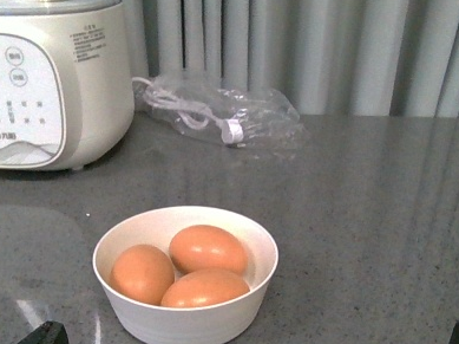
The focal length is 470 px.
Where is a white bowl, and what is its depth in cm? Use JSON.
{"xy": [166, 329], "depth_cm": 27.1}
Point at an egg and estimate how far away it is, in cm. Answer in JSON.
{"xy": [143, 276], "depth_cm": 29.5}
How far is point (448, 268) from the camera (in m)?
0.37
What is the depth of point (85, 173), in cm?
53.0
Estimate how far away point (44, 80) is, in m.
0.44
